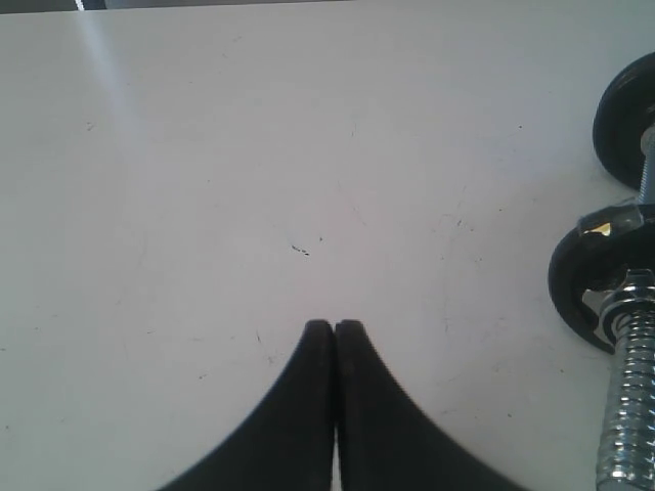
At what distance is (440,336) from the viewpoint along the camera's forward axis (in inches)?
10.23

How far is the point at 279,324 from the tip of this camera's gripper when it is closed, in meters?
0.151

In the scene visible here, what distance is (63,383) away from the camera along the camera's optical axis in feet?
0.800

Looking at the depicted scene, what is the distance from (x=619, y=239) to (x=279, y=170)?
231 mm

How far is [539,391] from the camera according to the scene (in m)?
0.236

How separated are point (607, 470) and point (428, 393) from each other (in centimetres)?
7.9

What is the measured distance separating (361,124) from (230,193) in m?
0.133

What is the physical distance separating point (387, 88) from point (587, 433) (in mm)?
332

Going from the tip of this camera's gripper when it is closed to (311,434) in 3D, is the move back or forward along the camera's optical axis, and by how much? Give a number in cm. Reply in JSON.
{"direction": "back", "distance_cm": 4.8}

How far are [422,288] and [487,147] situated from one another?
0.159m

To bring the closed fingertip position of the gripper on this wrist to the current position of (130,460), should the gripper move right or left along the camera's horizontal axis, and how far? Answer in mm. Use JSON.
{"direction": "left", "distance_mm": 84}

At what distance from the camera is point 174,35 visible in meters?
0.582

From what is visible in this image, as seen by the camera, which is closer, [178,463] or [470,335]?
[178,463]

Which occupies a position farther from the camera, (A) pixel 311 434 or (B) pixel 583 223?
(B) pixel 583 223

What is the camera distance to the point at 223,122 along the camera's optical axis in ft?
1.413

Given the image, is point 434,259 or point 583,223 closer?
point 583,223

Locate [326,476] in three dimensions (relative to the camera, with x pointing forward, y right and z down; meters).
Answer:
(0.064, 0.000, 0.032)

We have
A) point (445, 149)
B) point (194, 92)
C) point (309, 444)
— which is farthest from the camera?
point (194, 92)

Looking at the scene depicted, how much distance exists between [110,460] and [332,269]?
0.475 ft

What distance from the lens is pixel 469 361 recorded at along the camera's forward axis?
0.816ft

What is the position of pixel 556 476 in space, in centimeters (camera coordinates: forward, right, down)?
(20.7, 9.4, 10.3)

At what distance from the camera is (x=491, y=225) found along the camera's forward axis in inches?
12.73

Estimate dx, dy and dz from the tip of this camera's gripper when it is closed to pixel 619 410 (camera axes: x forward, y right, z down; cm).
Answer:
(6.7, 10.6, 3.7)

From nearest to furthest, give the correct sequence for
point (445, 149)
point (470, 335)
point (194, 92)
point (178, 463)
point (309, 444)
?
point (309, 444) < point (178, 463) < point (470, 335) < point (445, 149) < point (194, 92)

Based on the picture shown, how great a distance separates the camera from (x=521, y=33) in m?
0.549

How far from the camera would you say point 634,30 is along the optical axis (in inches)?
21.61

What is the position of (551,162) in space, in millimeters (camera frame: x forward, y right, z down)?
(373, 166, -45)
